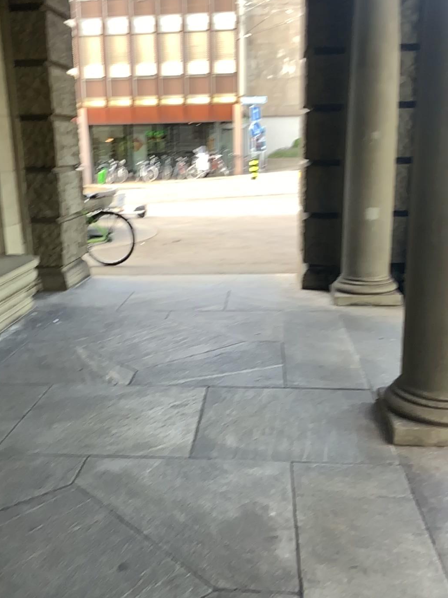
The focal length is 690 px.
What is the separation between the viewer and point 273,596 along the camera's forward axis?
90.3 inches

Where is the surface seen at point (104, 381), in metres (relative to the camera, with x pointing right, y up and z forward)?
(-0.75, -0.52, 4.32)

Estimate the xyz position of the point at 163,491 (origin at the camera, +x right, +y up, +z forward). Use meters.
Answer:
(-0.26, -0.83, 2.97)

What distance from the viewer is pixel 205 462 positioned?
3.25 metres

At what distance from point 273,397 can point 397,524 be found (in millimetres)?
1418

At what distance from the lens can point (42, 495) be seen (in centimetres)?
293

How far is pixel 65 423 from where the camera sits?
369 cm

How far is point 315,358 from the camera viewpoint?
472cm

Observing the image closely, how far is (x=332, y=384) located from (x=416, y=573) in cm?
190

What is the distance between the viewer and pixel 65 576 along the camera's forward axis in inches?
93.6

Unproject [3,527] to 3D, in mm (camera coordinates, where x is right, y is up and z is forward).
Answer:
(-867, -900, 2679)

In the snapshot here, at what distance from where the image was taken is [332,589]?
7.62ft

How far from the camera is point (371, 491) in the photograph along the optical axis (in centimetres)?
298

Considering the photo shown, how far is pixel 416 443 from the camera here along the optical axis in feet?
11.2
